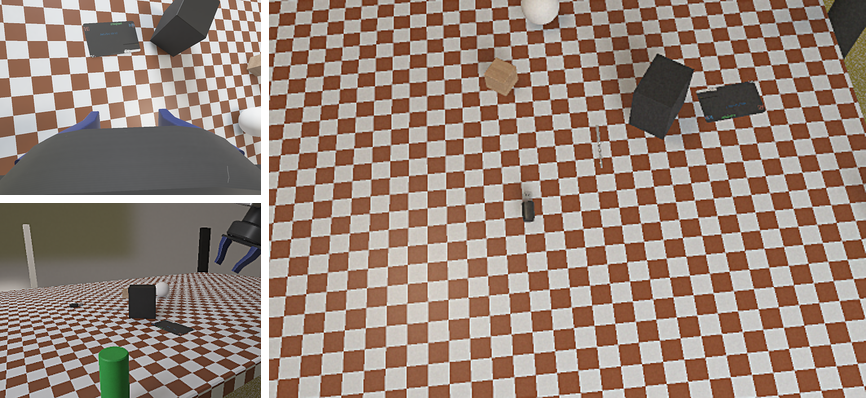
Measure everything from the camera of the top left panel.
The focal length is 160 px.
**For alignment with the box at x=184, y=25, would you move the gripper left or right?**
Hmm, right.

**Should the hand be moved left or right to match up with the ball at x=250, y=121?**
Right, judging by the image.

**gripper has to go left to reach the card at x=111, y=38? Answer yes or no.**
Yes

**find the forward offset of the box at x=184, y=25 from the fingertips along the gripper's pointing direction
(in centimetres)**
Roughly 12.0 cm ahead of the tips.

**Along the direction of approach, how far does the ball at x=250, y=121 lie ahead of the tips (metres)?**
About 0.150 m.

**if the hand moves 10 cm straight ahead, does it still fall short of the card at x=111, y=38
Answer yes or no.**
Yes

